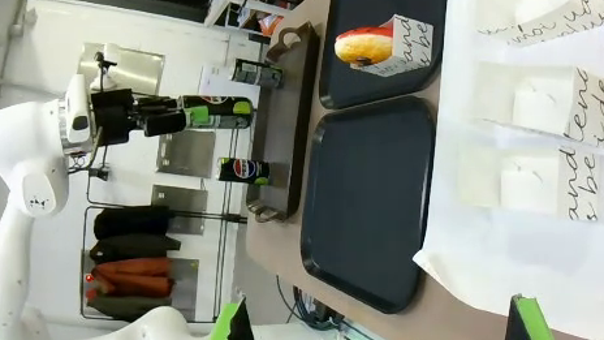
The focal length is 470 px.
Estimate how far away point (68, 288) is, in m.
3.435
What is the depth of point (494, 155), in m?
0.425
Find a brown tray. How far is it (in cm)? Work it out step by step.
Location: (281, 112)
Edge pixels: (270, 219), (294, 29)
Span in the image = √((294 − 270)² + (219 − 29)²) = 192 px
Physical span ≈ 41.4 cm
Depth = focal length × physical span / span in the image = 470 × 41.4 / 192 = 101.3 cm
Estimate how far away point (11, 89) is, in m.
3.128
